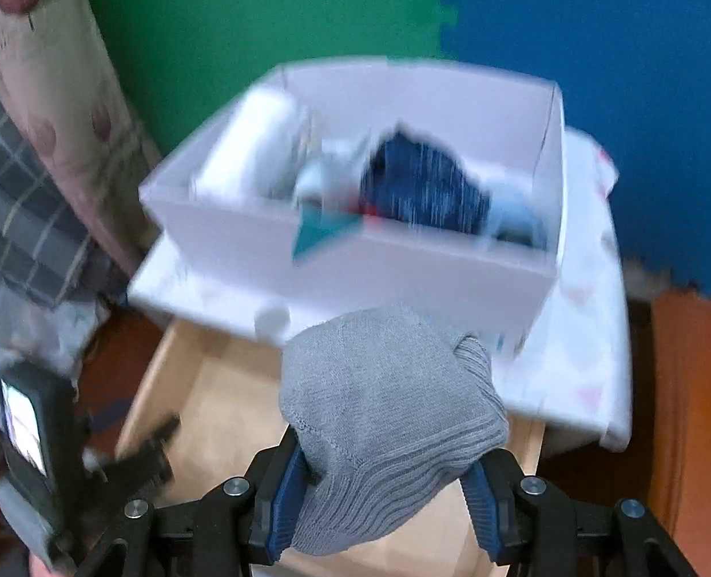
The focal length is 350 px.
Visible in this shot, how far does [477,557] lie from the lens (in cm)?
24.7

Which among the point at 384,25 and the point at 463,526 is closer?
the point at 463,526

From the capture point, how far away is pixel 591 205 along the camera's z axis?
29.9 cm

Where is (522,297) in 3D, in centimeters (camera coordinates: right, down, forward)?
(8.6, 0.3, 16.9)

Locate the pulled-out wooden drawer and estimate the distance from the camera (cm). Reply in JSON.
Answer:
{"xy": [202, 397], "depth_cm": 39.4}

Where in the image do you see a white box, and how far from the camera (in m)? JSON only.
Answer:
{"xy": [385, 266], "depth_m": 0.195}

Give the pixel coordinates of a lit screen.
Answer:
(25, 426)

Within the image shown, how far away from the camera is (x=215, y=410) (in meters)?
0.382

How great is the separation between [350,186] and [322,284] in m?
0.077

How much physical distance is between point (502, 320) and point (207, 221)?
20.4cm

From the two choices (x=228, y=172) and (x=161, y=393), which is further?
(x=161, y=393)

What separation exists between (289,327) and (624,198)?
1.768 feet

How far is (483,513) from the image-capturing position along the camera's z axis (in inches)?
2.76

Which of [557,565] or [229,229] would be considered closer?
[557,565]

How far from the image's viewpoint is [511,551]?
54 millimetres

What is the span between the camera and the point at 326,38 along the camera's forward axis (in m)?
0.436

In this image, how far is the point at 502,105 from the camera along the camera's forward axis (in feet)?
0.936

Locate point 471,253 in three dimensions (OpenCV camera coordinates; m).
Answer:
(0.054, -0.017, 0.159)

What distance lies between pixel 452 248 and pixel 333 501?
121 millimetres

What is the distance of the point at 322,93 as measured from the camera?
0.354 meters
